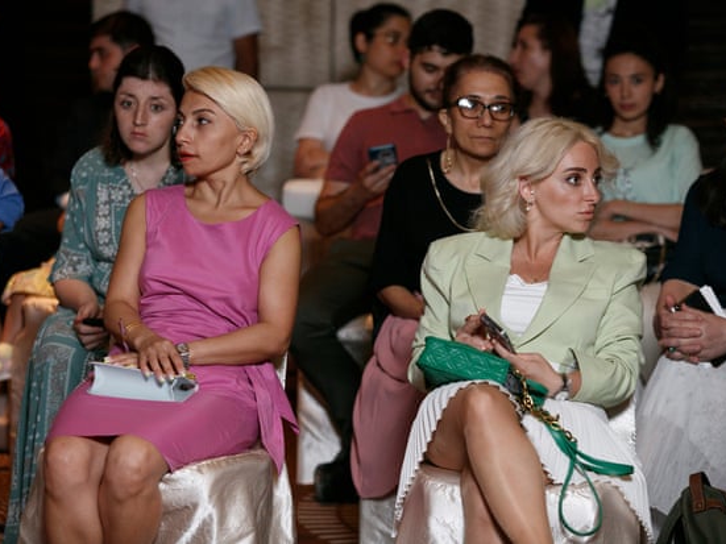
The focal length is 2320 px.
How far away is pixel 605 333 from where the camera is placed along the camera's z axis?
5595 millimetres

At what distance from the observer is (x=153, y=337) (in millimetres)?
5406

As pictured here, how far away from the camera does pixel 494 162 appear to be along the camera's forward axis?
236 inches

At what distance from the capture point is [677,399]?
6.39 metres

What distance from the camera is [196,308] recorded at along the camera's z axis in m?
5.68

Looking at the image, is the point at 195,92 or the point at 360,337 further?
the point at 360,337

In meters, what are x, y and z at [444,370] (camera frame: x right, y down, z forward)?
(0.19, 0.23, 5.30)

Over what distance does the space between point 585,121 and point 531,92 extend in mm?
427

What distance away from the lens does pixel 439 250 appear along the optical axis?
5905mm

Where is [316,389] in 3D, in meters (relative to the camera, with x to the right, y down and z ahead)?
(-0.15, 0.39, 7.74)

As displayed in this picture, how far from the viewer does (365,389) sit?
679 centimetres

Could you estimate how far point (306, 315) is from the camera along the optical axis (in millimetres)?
7685

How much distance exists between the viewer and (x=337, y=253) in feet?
26.4

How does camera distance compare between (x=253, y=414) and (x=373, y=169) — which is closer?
(x=253, y=414)

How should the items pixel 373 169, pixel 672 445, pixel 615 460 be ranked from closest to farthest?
pixel 615 460 → pixel 672 445 → pixel 373 169

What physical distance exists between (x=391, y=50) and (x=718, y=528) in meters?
4.31

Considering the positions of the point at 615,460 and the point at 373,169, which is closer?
the point at 615,460

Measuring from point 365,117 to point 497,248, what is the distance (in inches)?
97.6

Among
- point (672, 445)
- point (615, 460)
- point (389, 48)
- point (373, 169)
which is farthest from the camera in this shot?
point (389, 48)

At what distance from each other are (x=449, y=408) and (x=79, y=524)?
88 centimetres

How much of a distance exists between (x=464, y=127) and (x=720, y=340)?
38.6 inches

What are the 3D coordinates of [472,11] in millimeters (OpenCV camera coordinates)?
(519, -1237, 10987)

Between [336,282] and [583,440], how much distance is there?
8.59 feet
